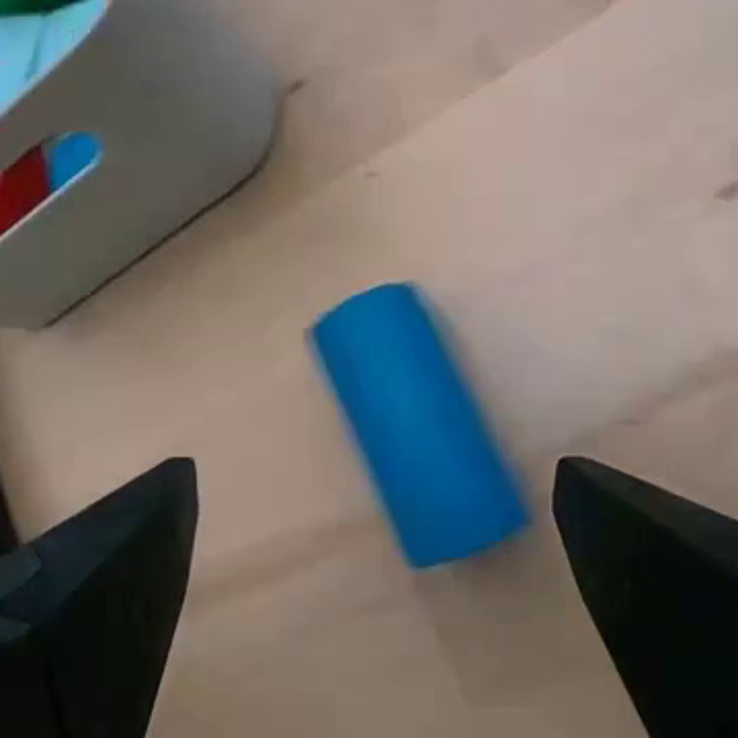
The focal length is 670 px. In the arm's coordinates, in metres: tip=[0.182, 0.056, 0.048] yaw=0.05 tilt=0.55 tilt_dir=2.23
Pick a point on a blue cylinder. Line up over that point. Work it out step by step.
Blue cylinder: at (441, 474)
Going straight down, the gripper lands at: (417, 479)
Offset right in the picture ≈ 0.005 m
Offset up in the picture ≈ 0.002 m
Picture right, in the arm's axes = (cos(yaw), sin(yaw)) = (cos(0.05), sin(0.05)) = (0.999, 0.050)
Picture up, in the arm's axes = (-sin(yaw), cos(yaw)) = (-0.050, 0.999)
Move = offset right * picture right + offset up * picture up = 0.005 * (0.999, 0.050) + 0.002 * (-0.050, 0.999) = (0.005, 0.002) m
Target = tip + move = (0.182, 0.056) + (0.005, 0.002) = (0.187, 0.058) m
Length of the move = sqrt(0.005^2 + 0.002^2) = 0.005 m
Lined up to begin with (within 0.02 m)? 0.005 < 0.02, so yes
